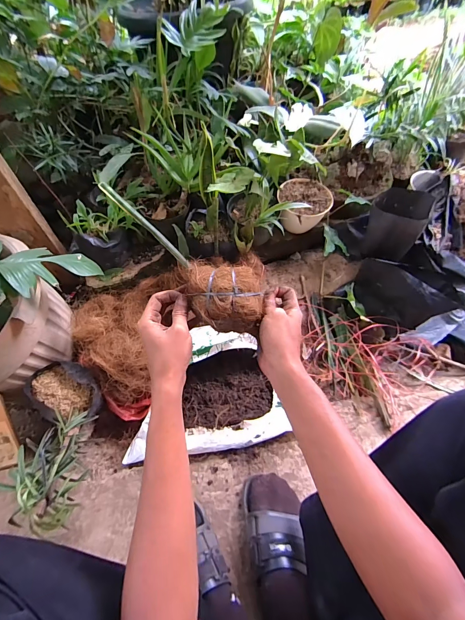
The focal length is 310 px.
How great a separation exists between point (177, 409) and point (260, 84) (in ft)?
3.602

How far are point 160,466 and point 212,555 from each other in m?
0.289

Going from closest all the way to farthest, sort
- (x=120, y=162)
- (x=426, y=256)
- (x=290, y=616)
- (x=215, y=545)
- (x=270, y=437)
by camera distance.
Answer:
(x=290, y=616), (x=215, y=545), (x=270, y=437), (x=120, y=162), (x=426, y=256)

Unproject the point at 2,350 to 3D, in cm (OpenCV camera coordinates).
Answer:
(-42.5, 7.2, 53.7)

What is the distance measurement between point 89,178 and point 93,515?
870mm

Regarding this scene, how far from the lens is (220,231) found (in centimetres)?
81.9

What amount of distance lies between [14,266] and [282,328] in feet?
1.578

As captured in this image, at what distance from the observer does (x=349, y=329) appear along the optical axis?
842 millimetres

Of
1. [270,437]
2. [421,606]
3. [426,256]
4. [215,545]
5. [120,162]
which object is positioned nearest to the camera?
[421,606]

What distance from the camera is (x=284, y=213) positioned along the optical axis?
0.836m

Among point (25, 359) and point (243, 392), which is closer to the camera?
point (25, 359)

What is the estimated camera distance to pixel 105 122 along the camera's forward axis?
973 millimetres

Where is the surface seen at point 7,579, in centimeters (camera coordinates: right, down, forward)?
(-22.6, 26.4, 31.6)

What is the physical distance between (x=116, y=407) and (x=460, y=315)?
0.874 meters

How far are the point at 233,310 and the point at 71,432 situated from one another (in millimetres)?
443

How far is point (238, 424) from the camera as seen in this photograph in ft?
2.249

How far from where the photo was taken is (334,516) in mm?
378

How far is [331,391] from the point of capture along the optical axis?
2.658 ft

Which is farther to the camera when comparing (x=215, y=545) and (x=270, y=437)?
(x=270, y=437)

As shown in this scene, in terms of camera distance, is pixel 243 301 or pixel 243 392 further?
pixel 243 392

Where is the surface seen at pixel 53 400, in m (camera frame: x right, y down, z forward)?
(-0.385, 0.188, 0.645)

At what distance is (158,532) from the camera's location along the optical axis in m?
0.352

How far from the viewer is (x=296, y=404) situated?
1.316 feet
